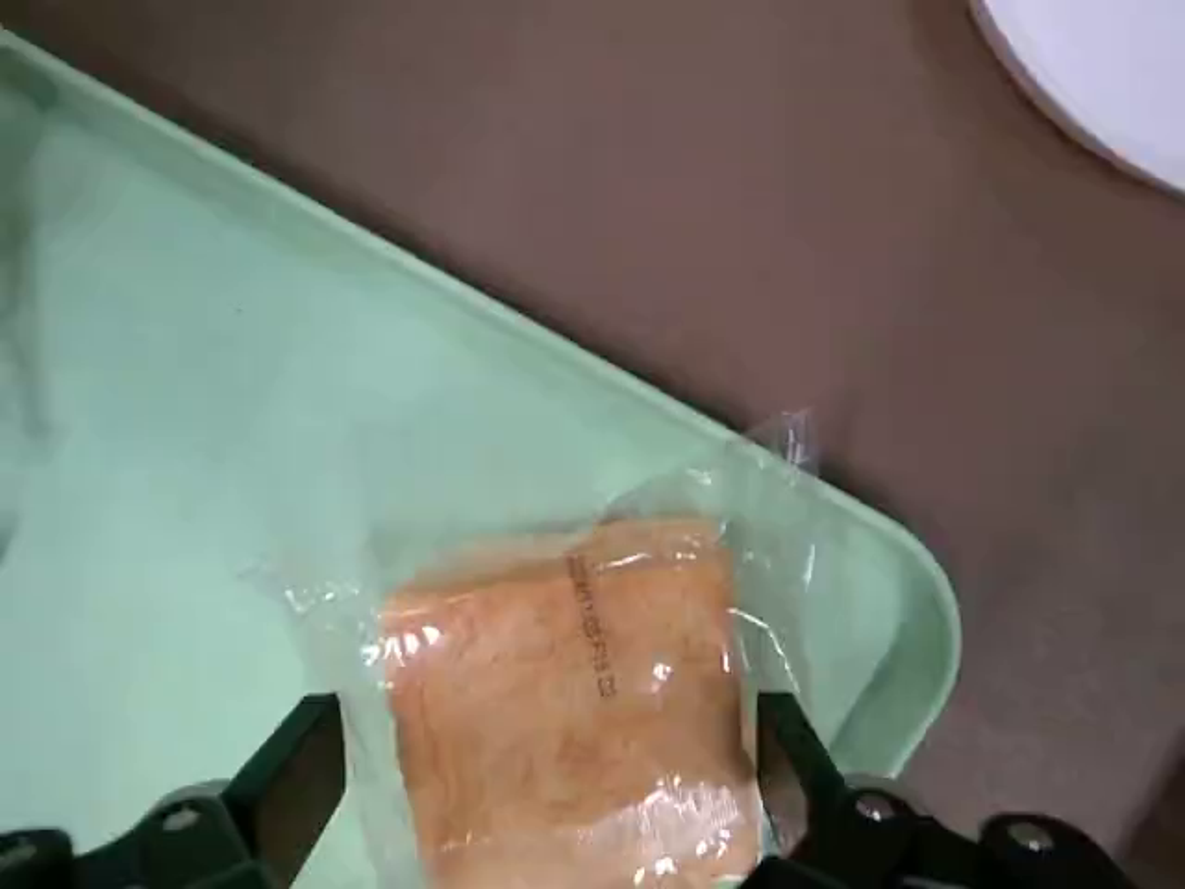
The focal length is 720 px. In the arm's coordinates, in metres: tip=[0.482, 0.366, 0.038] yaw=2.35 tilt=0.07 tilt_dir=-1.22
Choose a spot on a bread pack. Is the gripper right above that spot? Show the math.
Bread pack: pixel (574, 693)
Spot straight below the gripper: (555, 698)
Gap right in the picture ≈ 0.006 m
Gap up in the picture ≈ 0.006 m
Picture right, in the arm's axes = (cos(yaw), sin(yaw)) = (cos(2.35), sin(2.35)) = (-0.703, 0.711)
Picture up, in the arm's axes = (-sin(yaw), cos(yaw)) = (-0.711, -0.703)
Move = gap right * picture right + gap up * picture up = 0.006 * (-0.703, 0.711) + 0.006 * (-0.711, -0.703) = (-0.008, 0.000) m
New position = tip + move = (0.482, 0.366) + (-0.008, 0.000) = (0.474, 0.366) m
Length of the move = sqrt((-0.008)^2 + 0.000^2) = 0.008 m
Lined up (within 0.02 m)? 0.008 < 0.02, so yes
